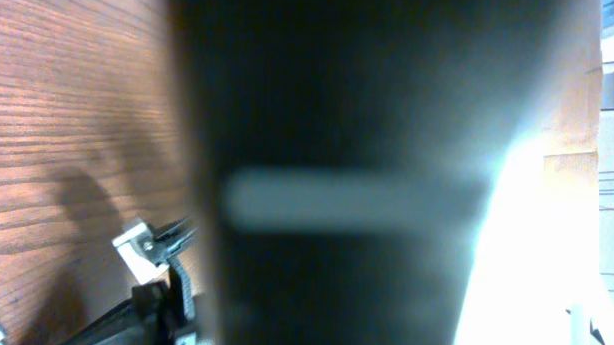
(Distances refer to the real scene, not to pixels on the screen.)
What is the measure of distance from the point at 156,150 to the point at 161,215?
0.239ft

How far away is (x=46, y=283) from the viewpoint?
237 millimetres

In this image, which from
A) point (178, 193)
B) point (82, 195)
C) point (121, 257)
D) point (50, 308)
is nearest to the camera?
point (50, 308)

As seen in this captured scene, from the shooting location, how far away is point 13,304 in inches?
8.51

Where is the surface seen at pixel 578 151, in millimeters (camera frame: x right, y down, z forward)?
(674, -52, 784)

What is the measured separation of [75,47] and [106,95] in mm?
45

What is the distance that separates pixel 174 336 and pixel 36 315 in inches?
4.01

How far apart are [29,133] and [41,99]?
28 millimetres

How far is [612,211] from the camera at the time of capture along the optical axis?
8.400ft

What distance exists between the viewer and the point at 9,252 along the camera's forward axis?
216 mm

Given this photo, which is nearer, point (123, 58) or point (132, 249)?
point (132, 249)

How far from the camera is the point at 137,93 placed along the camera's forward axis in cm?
34.0

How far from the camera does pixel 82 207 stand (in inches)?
10.58

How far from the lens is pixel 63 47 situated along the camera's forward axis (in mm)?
262

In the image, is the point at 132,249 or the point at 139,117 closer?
the point at 132,249

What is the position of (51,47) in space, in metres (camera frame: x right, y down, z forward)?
(-0.196, -0.096, 0.252)

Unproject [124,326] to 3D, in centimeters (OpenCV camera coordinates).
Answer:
(-12.2, 10.3, 21.7)

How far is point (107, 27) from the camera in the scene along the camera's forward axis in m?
0.306

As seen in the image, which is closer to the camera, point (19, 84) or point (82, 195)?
point (19, 84)

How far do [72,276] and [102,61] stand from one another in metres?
0.188

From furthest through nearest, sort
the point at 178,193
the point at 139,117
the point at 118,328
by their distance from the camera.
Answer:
1. the point at 178,193
2. the point at 139,117
3. the point at 118,328

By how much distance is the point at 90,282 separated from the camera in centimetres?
27.1

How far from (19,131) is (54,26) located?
0.090 metres
